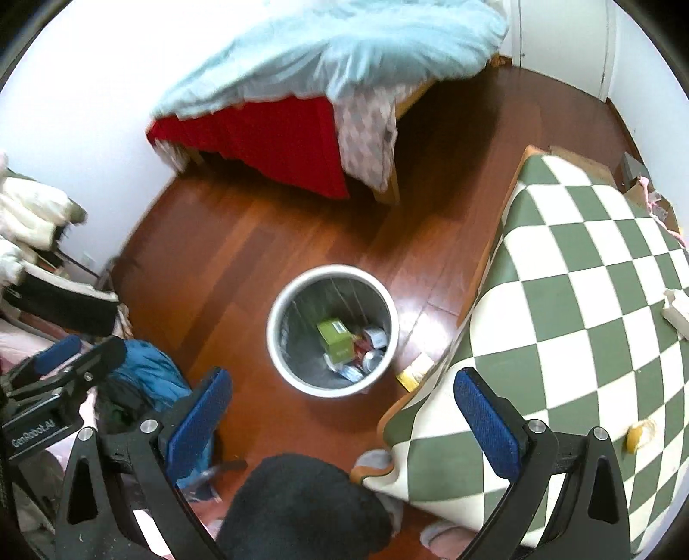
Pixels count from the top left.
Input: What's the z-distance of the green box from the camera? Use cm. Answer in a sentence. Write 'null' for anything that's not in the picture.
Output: I'd say 57.9 centimetres.
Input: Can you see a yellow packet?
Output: Yep
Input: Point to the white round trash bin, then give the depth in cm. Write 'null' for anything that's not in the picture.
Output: (276, 349), 47.2 centimetres
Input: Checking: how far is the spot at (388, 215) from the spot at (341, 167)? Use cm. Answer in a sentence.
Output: The distance is about 23.7 centimetres.
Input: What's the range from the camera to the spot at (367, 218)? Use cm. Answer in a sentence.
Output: The spot at (367, 218) sits about 86.9 centimetres away.
